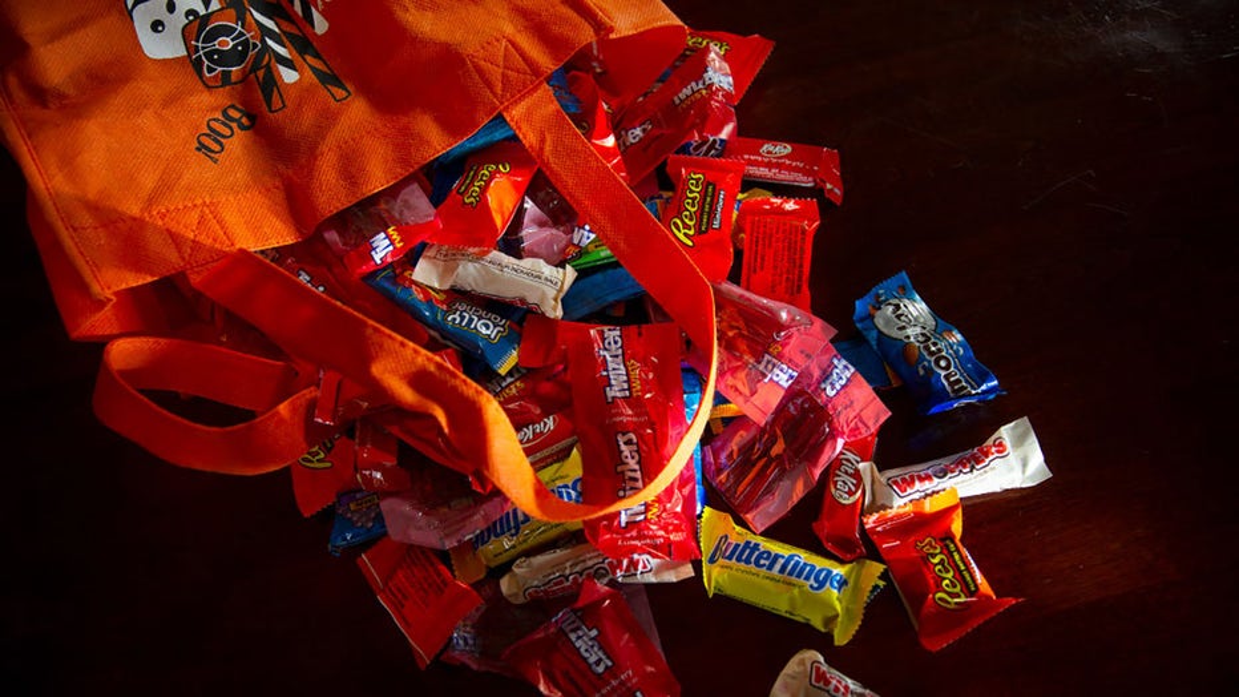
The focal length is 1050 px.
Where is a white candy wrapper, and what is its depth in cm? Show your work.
Position in the image: (581, 568)
Opposite edges: (499, 580), (691, 563)
Apparent size = sqrt((691 - 499)**2 + (580 - 563)**2) = 193 px
Actual size ~ 8.0 cm
Distance = focal length * actual size / apparent size = 1050 * 8.0 / 193 = 43.5 cm
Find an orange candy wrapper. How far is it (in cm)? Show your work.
Position in the image: (935, 568)
Opposite edges: (903, 506), (965, 633)
Apparent size = sqrt((965 - 903)**2 + (633 - 506)**2) = 141 px
Actual size ~ 5.9 cm
Distance = focal length * actual size / apparent size = 1050 * 5.9 / 141 = 43.9 cm
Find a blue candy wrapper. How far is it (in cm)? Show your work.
Position in the image: (456, 317)
Opposite edges: (370, 274), (519, 349)
Apparent size = sqrt((519 - 370)**2 + (349 - 274)**2) = 167 px
Actual size ~ 7.0 cm
Distance = focal length * actual size / apparent size = 1050 * 7.0 / 167 = 44.0 cm
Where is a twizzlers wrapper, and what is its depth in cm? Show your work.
Position in the image: (632, 438)
Opposite edges: (618, 329), (648, 552)
Apparent size = sqrt((648 - 618)**2 + (552 - 329)**2) = 225 px
Actual size ~ 9.4 cm
Distance = focal length * actual size / apparent size = 1050 * 9.4 / 225 = 43.9 cm
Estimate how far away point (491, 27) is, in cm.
40.6
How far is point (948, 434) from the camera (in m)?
0.456
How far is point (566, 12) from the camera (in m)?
0.407
